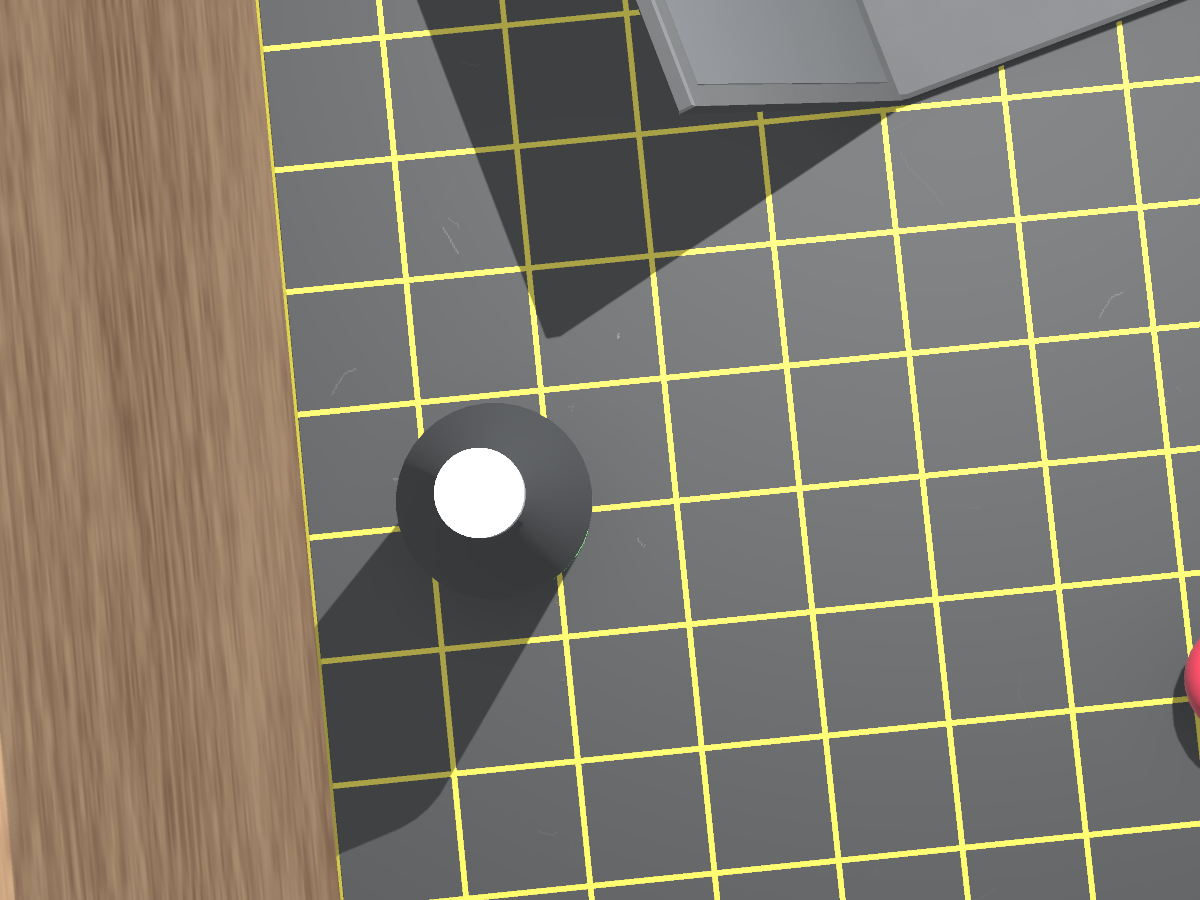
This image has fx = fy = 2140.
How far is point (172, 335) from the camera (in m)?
1.860
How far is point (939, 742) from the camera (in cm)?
100.7
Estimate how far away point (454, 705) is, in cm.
100.6
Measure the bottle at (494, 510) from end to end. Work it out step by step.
Real span ~ 7.5 cm
Endpoints: (494, 403), (494, 598)
Span in the image = 598 - 403 = 195 px
